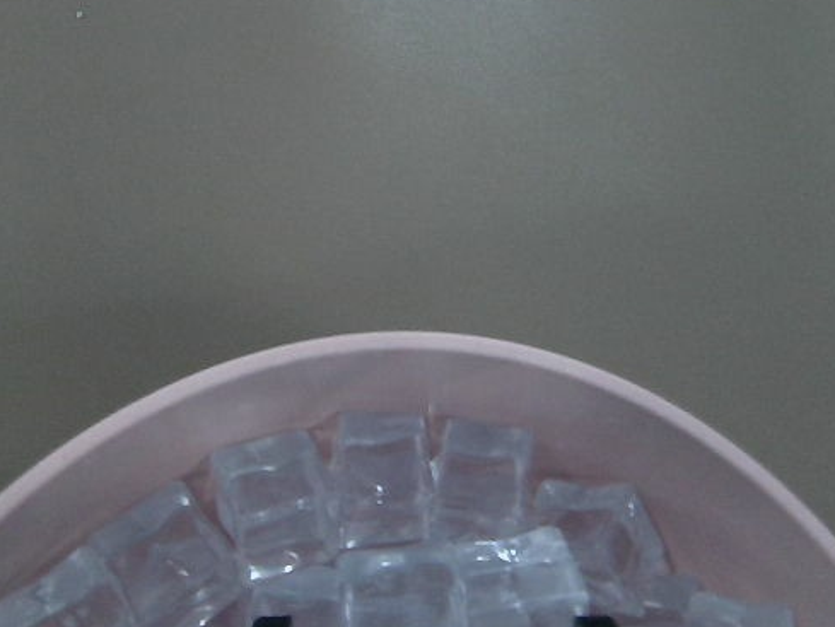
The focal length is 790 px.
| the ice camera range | 6.6 inches |
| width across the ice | 0.8 inches |
